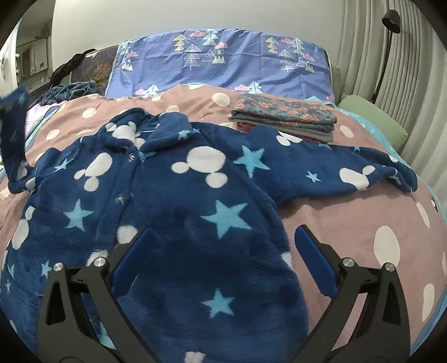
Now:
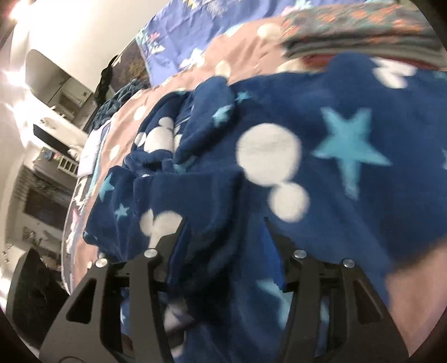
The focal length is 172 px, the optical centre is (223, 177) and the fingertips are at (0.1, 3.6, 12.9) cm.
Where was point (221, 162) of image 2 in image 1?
[176, 159]
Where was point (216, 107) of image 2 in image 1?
[180, 129]
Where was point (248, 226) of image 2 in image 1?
[191, 188]
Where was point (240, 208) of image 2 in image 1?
[187, 180]
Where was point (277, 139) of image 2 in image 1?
[214, 154]
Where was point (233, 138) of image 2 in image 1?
[186, 148]
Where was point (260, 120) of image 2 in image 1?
[205, 144]
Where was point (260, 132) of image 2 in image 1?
[205, 149]
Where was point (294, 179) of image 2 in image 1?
[220, 171]
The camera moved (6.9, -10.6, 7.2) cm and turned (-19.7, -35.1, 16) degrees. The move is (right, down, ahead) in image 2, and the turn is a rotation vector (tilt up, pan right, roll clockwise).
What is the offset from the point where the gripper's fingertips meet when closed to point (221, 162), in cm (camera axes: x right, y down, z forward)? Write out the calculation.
Same point in image 1: (176, 159)
Lens distortion: small
Without the rotation = (176, 159) rotated by (19.7, 35.1, -16) degrees = (272, 92)
Parallax in y = 92 - 162 = -70 px
Pixels from centre = 92 - 177 = -85 px
Depth = (focal length · move down - pixels from centre · move ahead) / parallax = (172 · (-10.6) - (-85) · 7.2) / (-70) = (-1823.2 - (-612)) / (-70) = -1211.2 / (-70) = 17.3 cm
Right of the camera = (x - centre x) · depth / focal length = (221 - 223) · 17.3 / 172 = -0.2 cm
Down from the camera = (y - centre y) · depth / focal length = (162 - 177) · 17.3 / 172 = -1.5 cm
Offset = (right, down, depth) - fingertips = (-0.2, -1.5, 17.3) - (0.1, 3.6, 12.9) = (-0.3, -5.1, 4.4) cm
Would closing now pinch that exact spot? no
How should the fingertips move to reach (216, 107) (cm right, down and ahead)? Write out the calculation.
Same point in image 1: (180, 129)
Lens distortion: small
Without the rotation = (180, 129) rotated by (19.7, 35.1, -16) degrees = (267, 54)
Parallax in y = 54 - 107 = -53 px
Pixels from centre = 54 - 177 = -123 px
Depth = (focal length · move down - pixels from centre · move ahead) / parallax = (172 · (-10.6) - (-123) · 7.2) / (-53) = (-1823.2 - (-885.6)) / (-53) = -937.6 / (-53) = 17.7 cm
Right of the camera ≈ -0.8 cm
Down from the camera ≈ -7.6 cm
Offset = (right, down, depth) - fingertips = (-0.8, -7.6, 17.7) - (0.1, 3.6, 12.9) = (-0.9, -11.2, 4.8) cm
Would closing now pinch that exact spot? no
